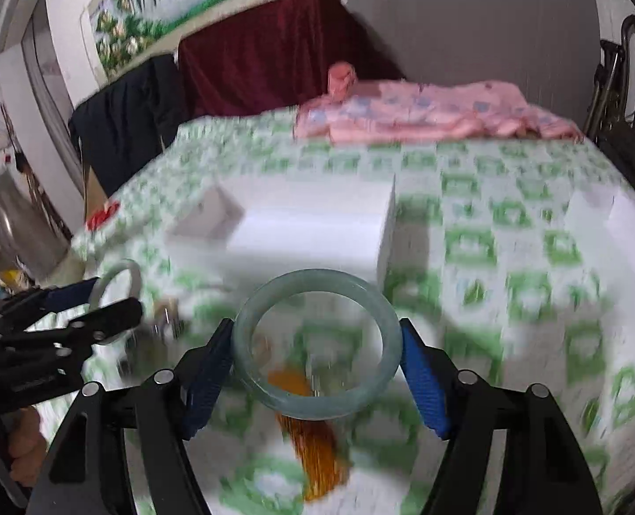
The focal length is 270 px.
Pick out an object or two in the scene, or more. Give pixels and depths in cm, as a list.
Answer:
- box (308,231): 24.5 cm
- orange tassel (313,442): 11.9 cm

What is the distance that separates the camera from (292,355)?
0.165 metres

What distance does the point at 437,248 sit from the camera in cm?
20.2

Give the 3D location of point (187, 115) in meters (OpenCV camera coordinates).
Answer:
(-0.376, -0.413, 0.645)

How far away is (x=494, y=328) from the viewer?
144mm

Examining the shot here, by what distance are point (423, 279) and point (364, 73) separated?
2.011ft

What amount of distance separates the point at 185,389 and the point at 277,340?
11.2 centimetres

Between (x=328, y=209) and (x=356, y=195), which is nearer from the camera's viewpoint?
(x=356, y=195)

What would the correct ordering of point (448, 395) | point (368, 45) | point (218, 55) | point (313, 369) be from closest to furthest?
point (448, 395) < point (313, 369) < point (218, 55) < point (368, 45)

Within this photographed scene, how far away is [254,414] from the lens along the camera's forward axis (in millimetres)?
140

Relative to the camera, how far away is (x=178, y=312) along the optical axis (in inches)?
8.20

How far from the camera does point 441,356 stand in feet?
0.272

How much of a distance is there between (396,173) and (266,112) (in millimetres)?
427

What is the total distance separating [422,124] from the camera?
0.343 meters

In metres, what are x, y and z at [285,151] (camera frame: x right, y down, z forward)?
(-0.048, -0.159, 0.384)

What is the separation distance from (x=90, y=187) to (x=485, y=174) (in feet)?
3.923

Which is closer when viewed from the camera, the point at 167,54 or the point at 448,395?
the point at 448,395

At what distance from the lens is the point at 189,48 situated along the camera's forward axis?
0.488 meters
